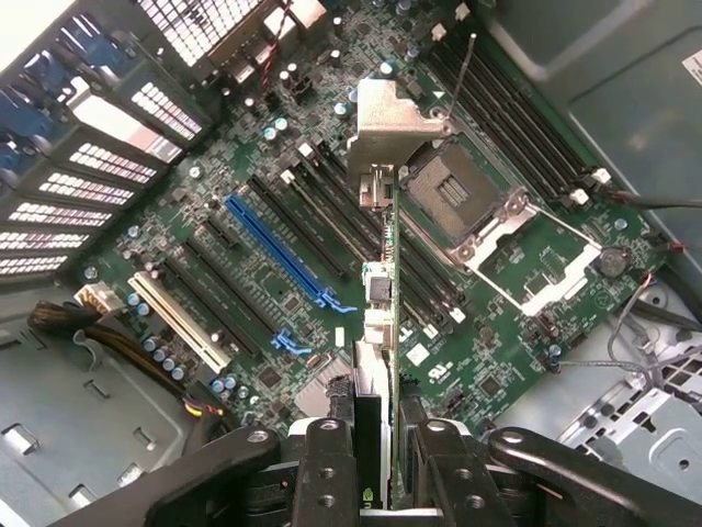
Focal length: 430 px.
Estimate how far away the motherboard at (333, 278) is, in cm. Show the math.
Actual size ~ 30.6 cm
Endpoints: (208, 387), (541, 99)
Apparent size = sqrt((541 - 208)**2 + (387 - 99)**2) = 440 px
Depth = focal length * actual size / apparent size = 430 * 30.6 / 440 = 29.9 cm
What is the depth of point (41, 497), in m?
0.172
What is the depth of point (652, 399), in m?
0.238
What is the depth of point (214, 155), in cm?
29.4
